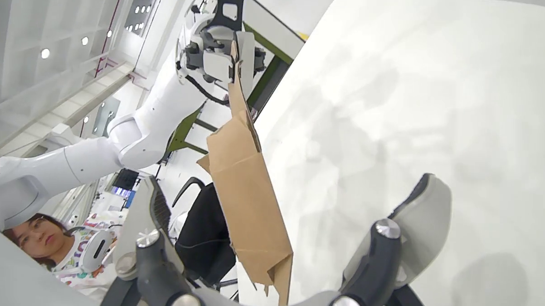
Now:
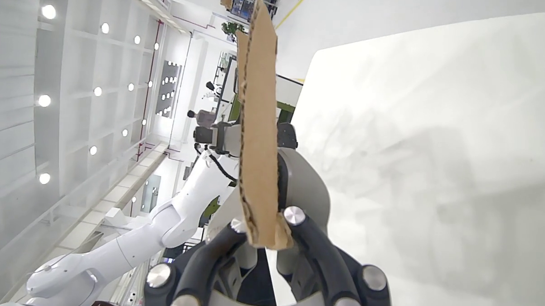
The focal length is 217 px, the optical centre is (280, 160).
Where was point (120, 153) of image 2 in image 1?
[76, 63]
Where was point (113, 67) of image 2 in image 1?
out of view
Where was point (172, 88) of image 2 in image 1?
[149, 2]
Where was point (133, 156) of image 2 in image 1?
[91, 71]
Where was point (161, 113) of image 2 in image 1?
[131, 29]
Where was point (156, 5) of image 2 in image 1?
out of view
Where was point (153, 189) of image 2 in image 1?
[109, 113]
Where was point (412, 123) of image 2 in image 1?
[436, 89]
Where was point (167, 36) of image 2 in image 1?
out of view
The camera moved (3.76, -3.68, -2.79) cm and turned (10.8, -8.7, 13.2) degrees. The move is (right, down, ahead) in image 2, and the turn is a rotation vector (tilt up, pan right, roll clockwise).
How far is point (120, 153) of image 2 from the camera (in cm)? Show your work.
Match in image 1: (76, 63)
Lens distortion: too large to triangulate
Estimated depth ≈ 518.0 cm
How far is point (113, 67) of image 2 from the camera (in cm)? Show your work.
Match in image 1: out of view, so can't triangulate
Estimated depth ≈ 440.4 cm
